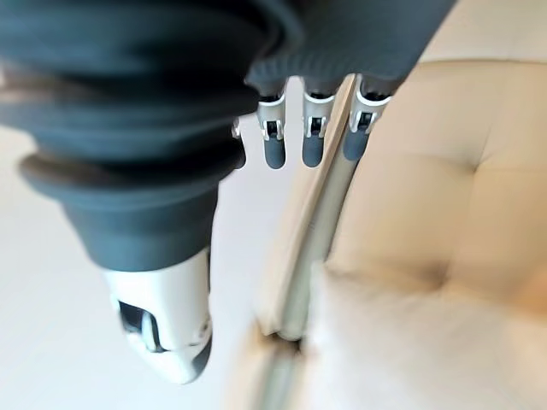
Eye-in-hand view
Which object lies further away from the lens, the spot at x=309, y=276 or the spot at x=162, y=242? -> The spot at x=309, y=276.
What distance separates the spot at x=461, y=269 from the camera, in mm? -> 402 millimetres.
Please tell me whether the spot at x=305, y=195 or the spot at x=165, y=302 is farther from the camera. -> The spot at x=305, y=195.
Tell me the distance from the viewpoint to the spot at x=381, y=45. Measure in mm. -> 61 millimetres.
